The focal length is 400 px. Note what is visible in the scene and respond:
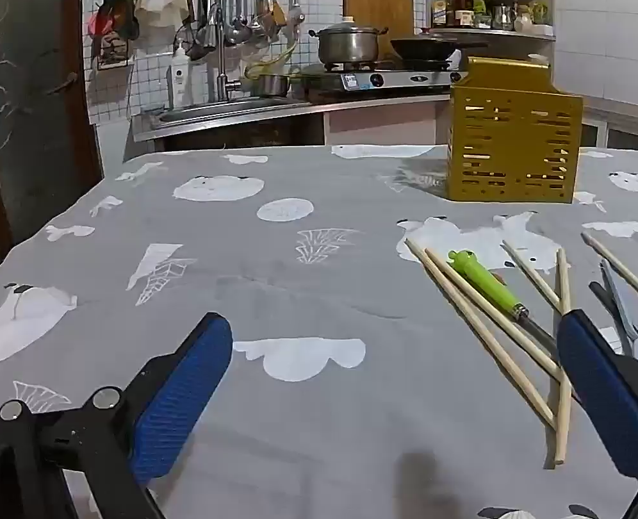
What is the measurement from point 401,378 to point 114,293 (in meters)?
0.23

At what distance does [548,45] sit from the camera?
5.553ft

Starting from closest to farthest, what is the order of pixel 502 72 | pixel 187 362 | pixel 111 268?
pixel 187 362 → pixel 111 268 → pixel 502 72

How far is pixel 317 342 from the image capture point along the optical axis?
238mm

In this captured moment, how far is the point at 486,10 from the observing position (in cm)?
172.8

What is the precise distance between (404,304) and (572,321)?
17.5 centimetres

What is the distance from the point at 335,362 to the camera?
0.22 m

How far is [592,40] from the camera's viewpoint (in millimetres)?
1453

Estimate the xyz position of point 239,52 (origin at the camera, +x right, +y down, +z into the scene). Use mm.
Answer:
(-367, -844, 1484)

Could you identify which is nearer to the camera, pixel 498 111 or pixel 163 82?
pixel 498 111

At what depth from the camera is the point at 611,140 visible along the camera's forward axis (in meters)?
1.15

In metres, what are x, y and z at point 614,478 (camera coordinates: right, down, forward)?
(0.122, 0.105, 0.120)

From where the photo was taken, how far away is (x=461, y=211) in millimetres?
397

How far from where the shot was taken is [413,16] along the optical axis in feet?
5.83

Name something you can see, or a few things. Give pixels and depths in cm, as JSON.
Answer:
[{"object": "green handle", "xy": [485, 280], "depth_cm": 26.4}]

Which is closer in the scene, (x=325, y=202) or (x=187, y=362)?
(x=187, y=362)

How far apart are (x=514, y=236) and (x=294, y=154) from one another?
1.263 ft

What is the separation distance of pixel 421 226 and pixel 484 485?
0.27 m
